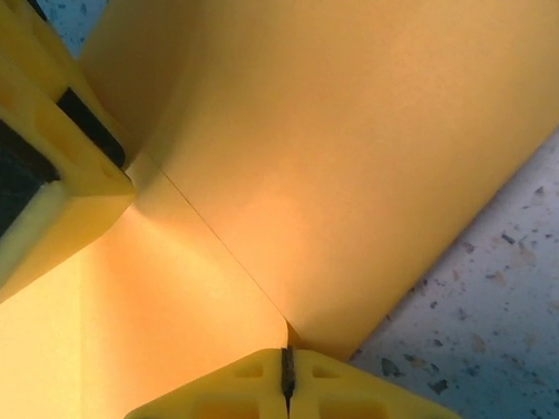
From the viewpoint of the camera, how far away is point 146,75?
10.2 centimetres

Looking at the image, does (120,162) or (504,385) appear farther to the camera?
(120,162)

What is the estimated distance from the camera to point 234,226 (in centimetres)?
9.7

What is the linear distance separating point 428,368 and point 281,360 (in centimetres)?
3.0

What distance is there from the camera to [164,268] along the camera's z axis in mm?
105

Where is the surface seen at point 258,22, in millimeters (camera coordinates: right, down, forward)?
(-4, -39, 91)

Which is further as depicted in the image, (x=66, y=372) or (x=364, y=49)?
(x=66, y=372)

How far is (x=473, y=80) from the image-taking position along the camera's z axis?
3.05 inches

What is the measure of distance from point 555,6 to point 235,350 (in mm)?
91

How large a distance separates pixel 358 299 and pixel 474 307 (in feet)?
0.073

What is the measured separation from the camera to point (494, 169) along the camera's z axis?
0.079m

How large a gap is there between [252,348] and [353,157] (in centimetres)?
4.8

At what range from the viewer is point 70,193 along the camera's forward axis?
6.2 cm

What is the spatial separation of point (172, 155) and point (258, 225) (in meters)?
0.027

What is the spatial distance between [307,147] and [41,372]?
0.099 meters

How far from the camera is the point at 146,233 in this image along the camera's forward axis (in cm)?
10.6

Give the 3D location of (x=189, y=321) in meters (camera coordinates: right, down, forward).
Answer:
(-0.021, 0.027, 0.103)

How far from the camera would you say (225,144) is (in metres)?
0.096

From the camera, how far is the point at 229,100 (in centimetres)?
9.5

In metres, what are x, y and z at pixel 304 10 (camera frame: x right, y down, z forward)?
(0.005, -0.040, 0.087)
